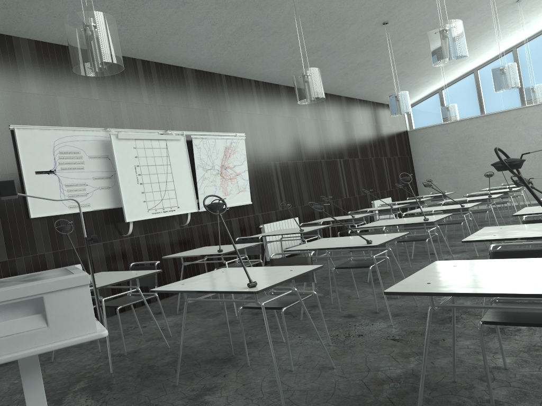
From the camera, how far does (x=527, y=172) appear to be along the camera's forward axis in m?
12.3

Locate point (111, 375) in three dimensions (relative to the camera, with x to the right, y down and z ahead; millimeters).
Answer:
(-1182, 1280, 3487)

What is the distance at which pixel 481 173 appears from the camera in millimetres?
12933

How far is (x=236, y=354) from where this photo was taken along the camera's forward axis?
11.6ft

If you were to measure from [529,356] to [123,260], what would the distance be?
4.51 meters

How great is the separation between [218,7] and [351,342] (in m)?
4.57

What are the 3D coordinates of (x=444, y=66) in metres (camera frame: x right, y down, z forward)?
(4.40, -3.45, 11.87)

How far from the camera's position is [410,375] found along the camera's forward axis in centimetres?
273

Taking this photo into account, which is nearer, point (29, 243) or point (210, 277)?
point (210, 277)

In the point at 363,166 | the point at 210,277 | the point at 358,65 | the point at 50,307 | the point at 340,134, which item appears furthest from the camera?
the point at 363,166

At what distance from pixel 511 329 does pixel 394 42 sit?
7.25 m

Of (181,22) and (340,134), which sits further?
(340,134)

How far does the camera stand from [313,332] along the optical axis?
12.5 feet

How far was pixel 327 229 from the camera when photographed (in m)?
9.66

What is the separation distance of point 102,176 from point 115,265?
1.08 meters

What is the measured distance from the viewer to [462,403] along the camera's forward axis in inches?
91.2

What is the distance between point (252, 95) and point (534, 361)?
258 inches

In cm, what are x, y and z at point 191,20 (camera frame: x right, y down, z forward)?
(-103, -236, 609)

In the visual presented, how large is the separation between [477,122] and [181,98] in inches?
362

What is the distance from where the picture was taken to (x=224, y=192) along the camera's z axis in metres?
7.23

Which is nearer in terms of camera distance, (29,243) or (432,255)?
(29,243)

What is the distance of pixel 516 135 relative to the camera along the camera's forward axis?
40.5 feet

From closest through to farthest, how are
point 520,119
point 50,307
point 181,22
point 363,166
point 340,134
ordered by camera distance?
point 50,307 < point 181,22 < point 340,134 < point 363,166 < point 520,119
